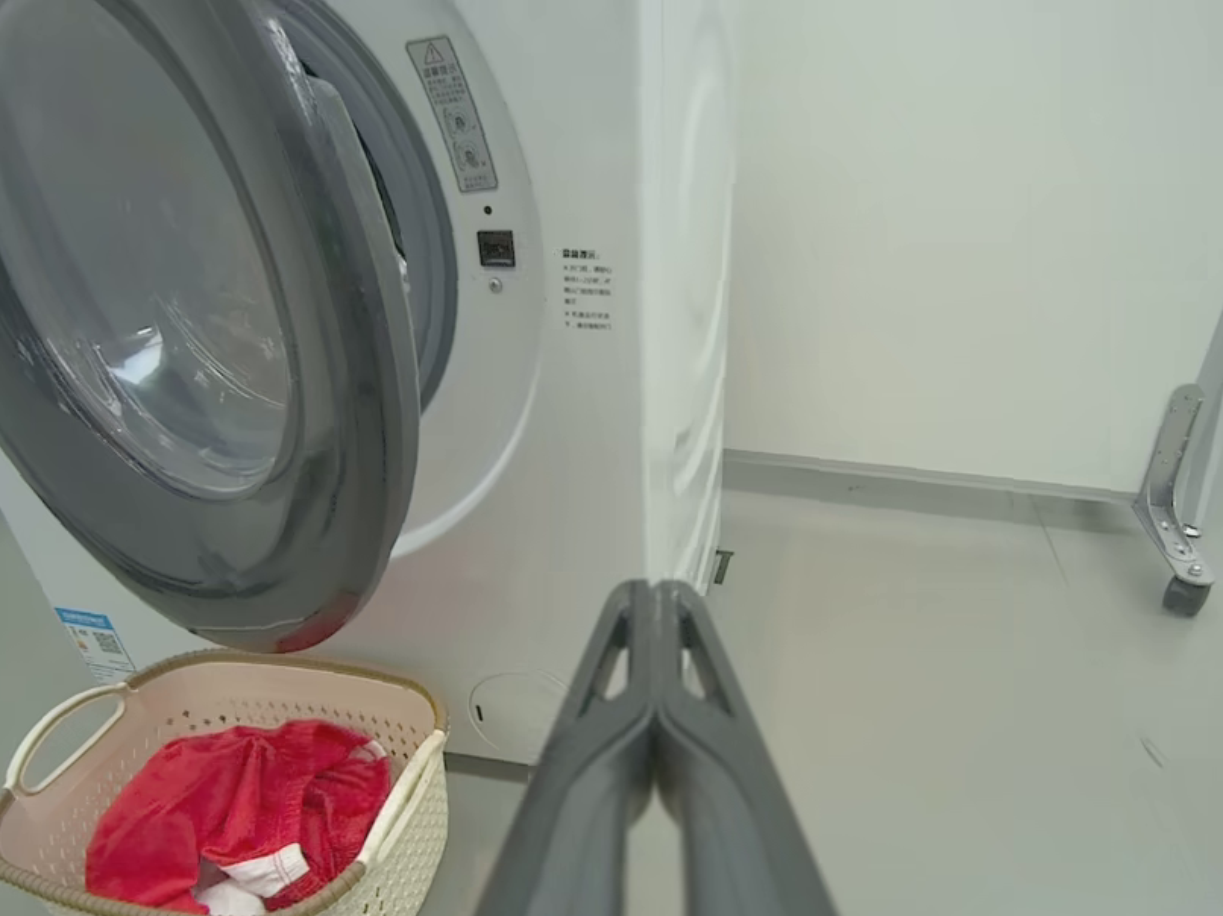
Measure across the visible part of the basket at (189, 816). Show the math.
True span ~ 29.0 cm
Endpoints: (7, 785), (439, 860)
Span in the image = sqrt((439 - 7)**2 + (860 - 785)**2) = 438 px
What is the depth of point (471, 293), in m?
0.45
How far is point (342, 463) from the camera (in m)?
0.34
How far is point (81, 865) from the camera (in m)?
0.52
